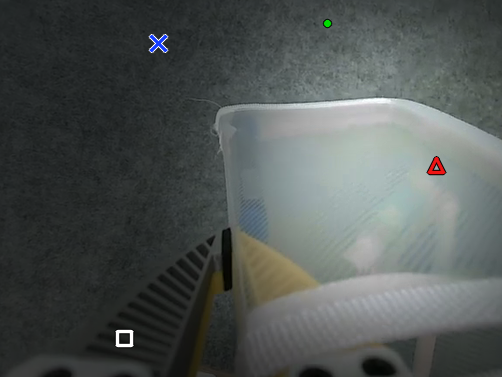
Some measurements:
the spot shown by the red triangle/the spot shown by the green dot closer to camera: spot shown by the red triangle
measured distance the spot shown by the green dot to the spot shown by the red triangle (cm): 12.3
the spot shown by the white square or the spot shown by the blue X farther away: spot shown by the blue X
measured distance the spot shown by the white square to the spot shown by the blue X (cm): 22.1
